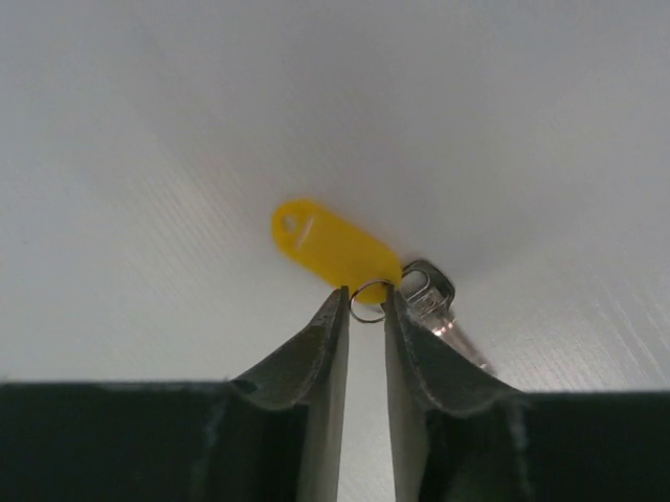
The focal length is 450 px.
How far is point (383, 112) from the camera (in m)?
0.141
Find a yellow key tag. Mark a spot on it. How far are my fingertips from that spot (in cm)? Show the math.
Where the fingertips would meet: at (366, 302), depth ≈ 14.9 cm
Yellow key tag: at (343, 255), depth ≈ 15.4 cm
Forward = object depth − fingertip depth = 15.4 − 14.9 = 0.5 cm
Right of the fingertips ≈ -0.8 cm
Down from the fingertips ≈ -1.5 cm
Distance = √(forward² + right² + down²) = √(0.5² + (-0.8)² + (-1.5)²) = 1.8 cm
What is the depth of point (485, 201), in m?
0.143
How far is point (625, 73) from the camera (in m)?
0.124
